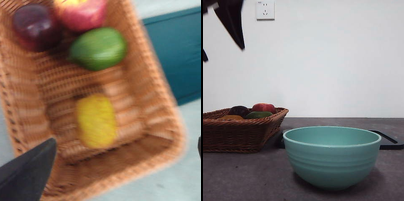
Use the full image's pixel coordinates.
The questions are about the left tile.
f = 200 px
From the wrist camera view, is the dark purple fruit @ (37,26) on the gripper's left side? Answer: Yes.
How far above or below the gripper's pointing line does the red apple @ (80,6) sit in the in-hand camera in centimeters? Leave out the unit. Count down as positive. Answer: -8.4
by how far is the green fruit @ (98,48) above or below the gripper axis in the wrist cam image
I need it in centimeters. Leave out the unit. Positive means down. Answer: -3.2
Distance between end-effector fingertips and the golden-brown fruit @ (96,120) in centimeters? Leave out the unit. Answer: 13.0
